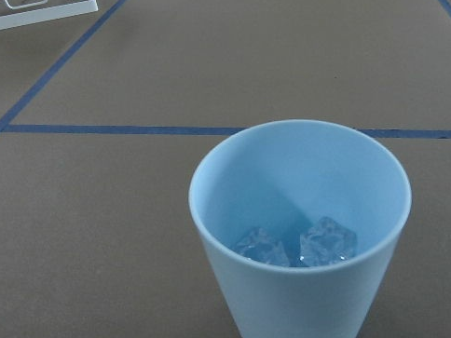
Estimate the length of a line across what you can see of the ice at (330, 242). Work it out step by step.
Actual size ~ 2.5 cm
Edges: (300, 242), (356, 242)
Size in pixels = 356 - 300 = 56 px
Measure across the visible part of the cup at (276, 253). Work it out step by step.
Actual size ~ 9.6 cm
Edges: (242, 337), (330, 123)
Size in pixels = sqrt((330 - 242)**2 + (337 - 123)**2) = 231 px
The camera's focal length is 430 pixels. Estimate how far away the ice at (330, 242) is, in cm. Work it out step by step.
Depth = focal length * actual size / size in pixels = 430 * 2.5 / 56 = 19.2 cm
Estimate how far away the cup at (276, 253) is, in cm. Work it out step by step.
Depth = focal length * actual size / size in pixels = 430 * 9.6 / 231 = 17.9 cm
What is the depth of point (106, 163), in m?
0.296
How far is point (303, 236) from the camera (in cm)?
19.7
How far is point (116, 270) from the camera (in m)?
0.227
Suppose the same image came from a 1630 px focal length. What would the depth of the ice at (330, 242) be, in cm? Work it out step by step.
Depth = focal length * actual size / size in pixels = 1630 * 2.5 / 56 = 72.8 cm
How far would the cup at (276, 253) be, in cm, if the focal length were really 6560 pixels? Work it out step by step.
Depth = focal length * actual size / size in pixels = 6560 * 9.6 / 231 = 272.6 cm
